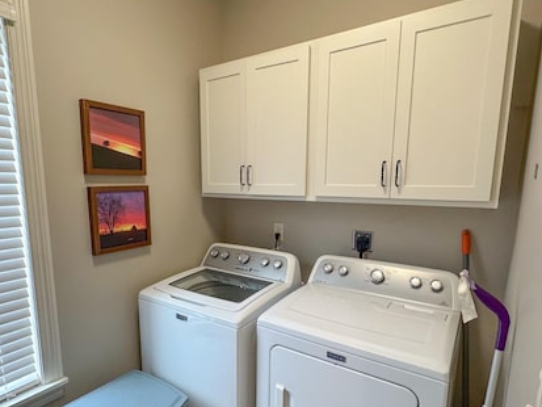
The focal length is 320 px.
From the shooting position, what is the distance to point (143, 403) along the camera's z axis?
1384 mm

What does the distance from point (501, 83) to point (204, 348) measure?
170 centimetres

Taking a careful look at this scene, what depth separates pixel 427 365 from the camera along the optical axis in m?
1.09

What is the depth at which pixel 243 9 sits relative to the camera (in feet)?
7.77

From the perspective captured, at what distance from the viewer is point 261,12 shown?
2288mm

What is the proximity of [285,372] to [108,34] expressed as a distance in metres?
1.89

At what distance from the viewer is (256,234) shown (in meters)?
2.37

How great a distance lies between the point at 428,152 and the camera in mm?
1519

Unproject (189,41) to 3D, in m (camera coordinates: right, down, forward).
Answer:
(-0.55, -1.05, 2.18)

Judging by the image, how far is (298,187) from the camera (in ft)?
5.99

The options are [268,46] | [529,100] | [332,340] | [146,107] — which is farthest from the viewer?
[268,46]

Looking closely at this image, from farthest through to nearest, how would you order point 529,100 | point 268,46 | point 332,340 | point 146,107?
point 268,46 > point 146,107 > point 529,100 > point 332,340

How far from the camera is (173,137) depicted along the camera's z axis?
208cm

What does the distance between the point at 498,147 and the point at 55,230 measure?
1992 millimetres

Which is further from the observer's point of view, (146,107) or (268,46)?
(268,46)

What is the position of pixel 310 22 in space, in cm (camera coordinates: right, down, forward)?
(22, -109, 211)

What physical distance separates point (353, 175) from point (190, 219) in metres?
1.15

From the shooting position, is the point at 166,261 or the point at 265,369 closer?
the point at 265,369

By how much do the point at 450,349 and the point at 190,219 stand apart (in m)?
1.66

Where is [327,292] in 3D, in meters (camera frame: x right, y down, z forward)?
(0.30, 0.49, 1.72)

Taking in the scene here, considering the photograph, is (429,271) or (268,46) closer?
(429,271)

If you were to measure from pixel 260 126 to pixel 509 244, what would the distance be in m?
1.41

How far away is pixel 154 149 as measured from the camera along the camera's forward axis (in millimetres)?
1943
